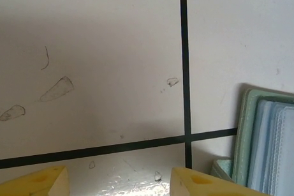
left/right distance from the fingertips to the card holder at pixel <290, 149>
9.6 centimeters right
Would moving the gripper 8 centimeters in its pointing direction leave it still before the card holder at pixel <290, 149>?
no
